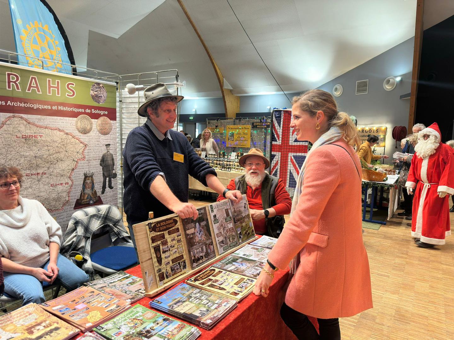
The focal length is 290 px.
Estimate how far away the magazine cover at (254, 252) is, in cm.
171.7
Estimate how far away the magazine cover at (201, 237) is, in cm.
146.3
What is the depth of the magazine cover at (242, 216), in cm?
188.5
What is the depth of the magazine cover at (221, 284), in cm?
133.5
